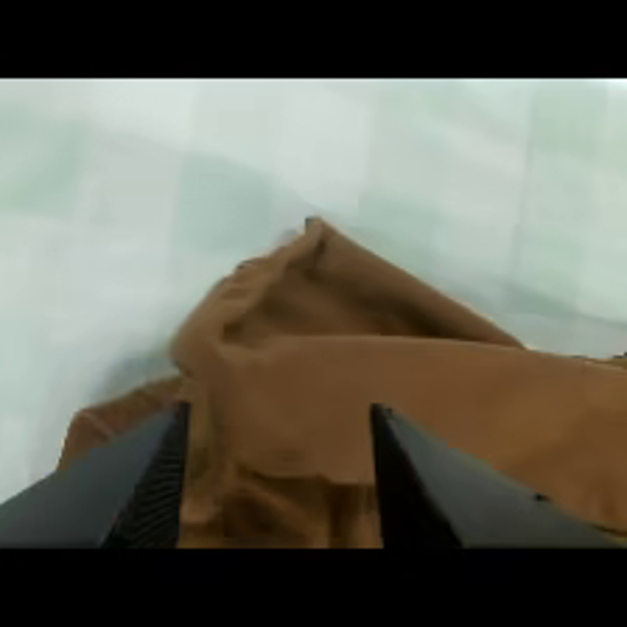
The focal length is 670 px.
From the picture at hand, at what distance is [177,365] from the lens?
0.878 ft

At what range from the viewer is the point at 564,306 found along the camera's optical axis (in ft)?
1.044

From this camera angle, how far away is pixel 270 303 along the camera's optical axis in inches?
10.97

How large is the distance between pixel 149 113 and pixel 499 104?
157 mm

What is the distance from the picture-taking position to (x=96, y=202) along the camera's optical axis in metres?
0.264

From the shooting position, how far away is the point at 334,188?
0.950ft

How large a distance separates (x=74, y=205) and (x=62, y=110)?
0.037 m

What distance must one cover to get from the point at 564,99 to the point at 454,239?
86mm

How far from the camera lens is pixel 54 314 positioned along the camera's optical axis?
26.1cm

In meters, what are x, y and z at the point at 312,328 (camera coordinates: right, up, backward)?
(0.009, -0.002, -0.285)

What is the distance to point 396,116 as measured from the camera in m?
0.295

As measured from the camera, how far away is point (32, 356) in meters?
0.259

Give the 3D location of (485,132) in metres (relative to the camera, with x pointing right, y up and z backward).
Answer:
(0.088, 0.087, -0.305)

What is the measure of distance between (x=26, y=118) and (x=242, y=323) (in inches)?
4.49

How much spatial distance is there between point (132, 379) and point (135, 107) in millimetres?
108

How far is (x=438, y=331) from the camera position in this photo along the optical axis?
0.295 m

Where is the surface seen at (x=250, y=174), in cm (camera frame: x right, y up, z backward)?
(-1.7, 6.2, -28.1)
